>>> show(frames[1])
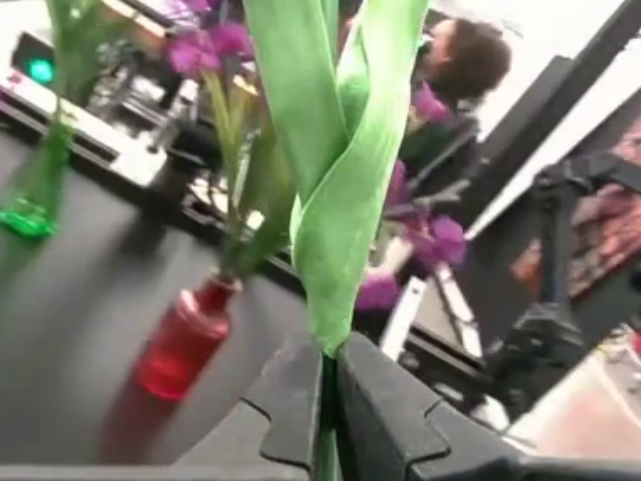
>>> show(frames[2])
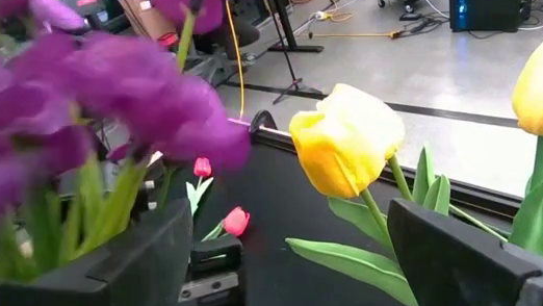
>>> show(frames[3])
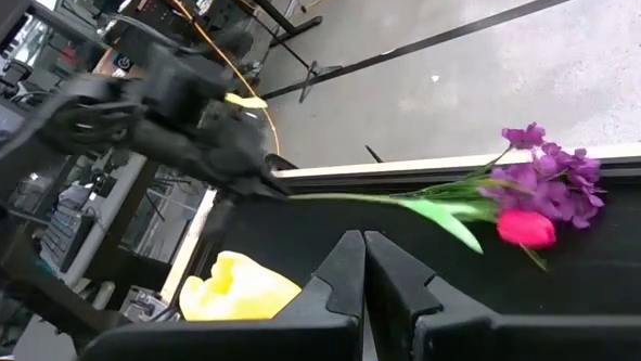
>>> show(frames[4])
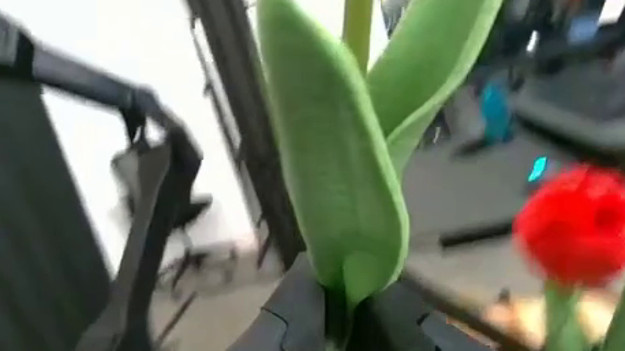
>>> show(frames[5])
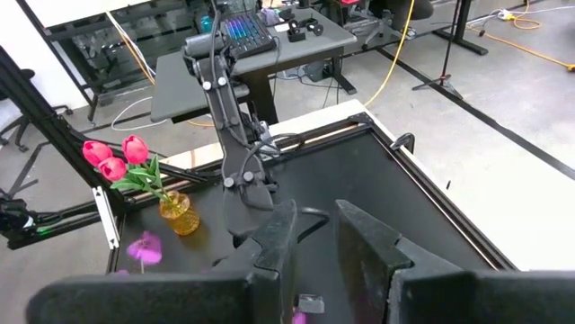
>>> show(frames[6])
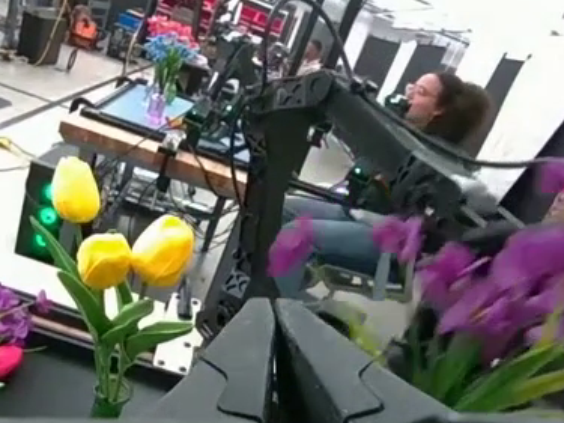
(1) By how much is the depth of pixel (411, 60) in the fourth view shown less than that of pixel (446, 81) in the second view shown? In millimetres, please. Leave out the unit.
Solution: 2151
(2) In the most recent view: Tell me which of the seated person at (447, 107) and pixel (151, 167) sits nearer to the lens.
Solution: pixel (151, 167)
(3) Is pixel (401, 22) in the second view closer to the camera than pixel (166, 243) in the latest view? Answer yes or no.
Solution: no
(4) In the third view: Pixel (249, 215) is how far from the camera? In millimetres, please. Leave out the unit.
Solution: 745
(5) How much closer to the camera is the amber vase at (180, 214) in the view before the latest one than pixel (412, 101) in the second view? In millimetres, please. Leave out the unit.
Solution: 1532
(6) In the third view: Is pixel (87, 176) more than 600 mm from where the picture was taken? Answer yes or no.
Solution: yes
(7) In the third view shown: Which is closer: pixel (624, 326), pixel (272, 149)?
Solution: pixel (624, 326)
